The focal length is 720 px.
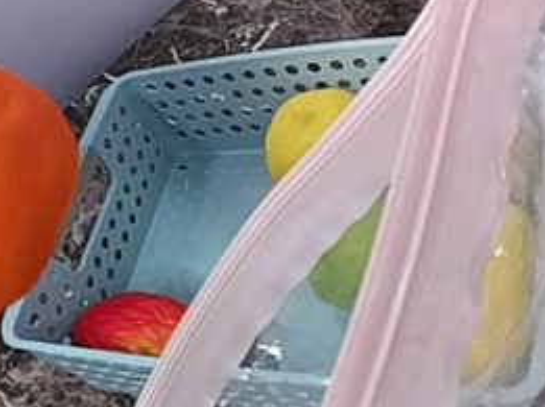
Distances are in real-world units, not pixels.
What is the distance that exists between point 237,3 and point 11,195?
50.7 centimetres

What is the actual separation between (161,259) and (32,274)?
0.31m

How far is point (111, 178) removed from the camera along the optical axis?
467 millimetres

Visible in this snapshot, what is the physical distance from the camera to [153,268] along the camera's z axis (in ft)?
1.57

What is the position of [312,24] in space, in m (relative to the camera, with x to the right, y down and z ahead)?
(0.034, -0.147, 0.576)

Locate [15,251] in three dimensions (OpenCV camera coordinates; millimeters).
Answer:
(-61, 11, 162)

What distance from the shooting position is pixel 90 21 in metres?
0.67

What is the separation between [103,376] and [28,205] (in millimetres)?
253

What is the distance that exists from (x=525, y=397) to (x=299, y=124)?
19.3 cm

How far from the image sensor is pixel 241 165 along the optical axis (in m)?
0.51

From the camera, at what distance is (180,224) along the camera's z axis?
49.5 cm

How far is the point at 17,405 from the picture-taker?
0.45m

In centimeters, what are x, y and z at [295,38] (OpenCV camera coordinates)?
(2.0, -13.4, 57.2)

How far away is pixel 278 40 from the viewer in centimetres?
57.8

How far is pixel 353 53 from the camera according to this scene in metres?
0.42

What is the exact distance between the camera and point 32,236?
166mm

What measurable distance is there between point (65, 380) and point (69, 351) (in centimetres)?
10.7
